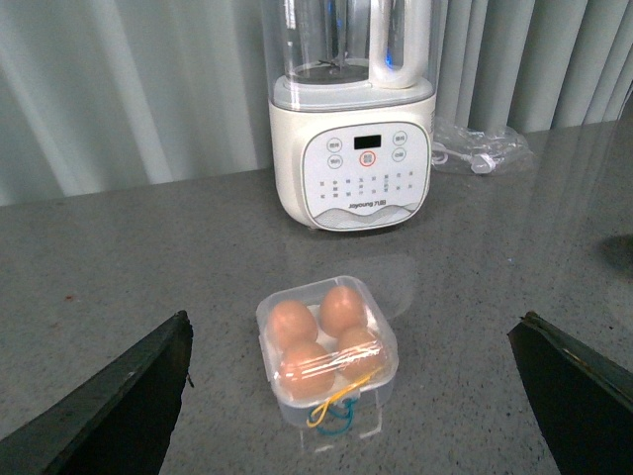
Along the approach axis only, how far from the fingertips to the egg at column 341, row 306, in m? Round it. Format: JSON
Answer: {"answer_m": 0.18}
